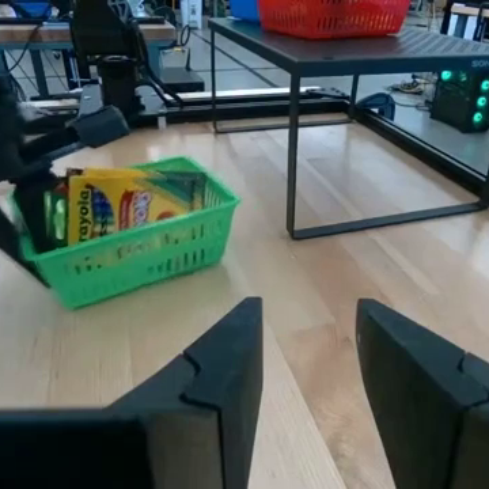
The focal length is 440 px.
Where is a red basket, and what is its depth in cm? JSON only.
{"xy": [310, 19], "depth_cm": 41.5}
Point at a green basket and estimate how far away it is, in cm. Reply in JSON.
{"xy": [114, 264], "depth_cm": 31.1}
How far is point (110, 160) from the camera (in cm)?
55.1
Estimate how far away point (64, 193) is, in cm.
29.4
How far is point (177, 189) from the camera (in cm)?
33.7
